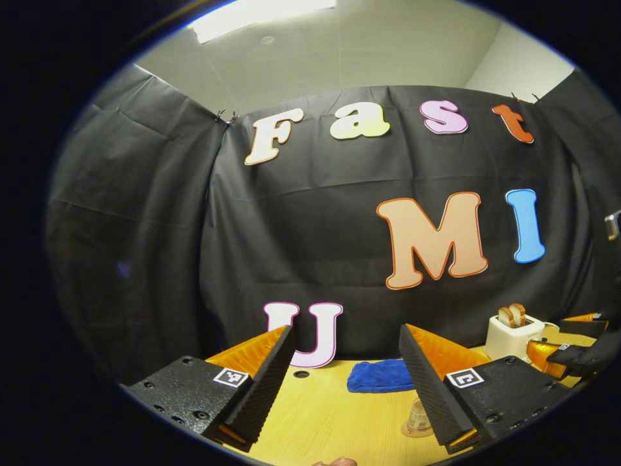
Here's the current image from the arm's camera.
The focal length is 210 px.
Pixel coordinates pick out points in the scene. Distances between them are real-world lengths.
The estimated distance from point [410, 228] to point [322, 281] is 0.340 metres.
Between point [257, 173] and point [322, 281], the one lying at greater depth is point [257, 173].
The depth of point [511, 293] is 0.418 metres.
The 3D distance between point [257, 173] and point [200, 156] comes to 0.353 metres.
The depth of point [228, 274] is 0.766 metres.
